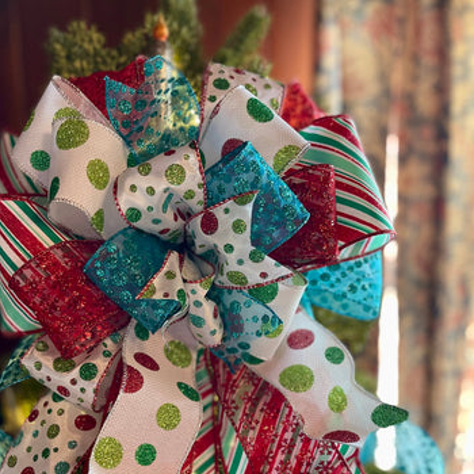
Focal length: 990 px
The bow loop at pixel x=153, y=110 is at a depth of 80.6 centimetres.
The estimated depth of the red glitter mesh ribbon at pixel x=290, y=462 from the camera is 84.4 centimetres.
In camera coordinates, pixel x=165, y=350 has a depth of 83.2 centimetres.
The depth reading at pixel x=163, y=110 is 81.1 centimetres.
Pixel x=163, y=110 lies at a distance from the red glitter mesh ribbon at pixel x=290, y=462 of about 31.3 centimetres.
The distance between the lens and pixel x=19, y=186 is 90.2 centimetres.
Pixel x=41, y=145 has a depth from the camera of 82.6 centimetres.
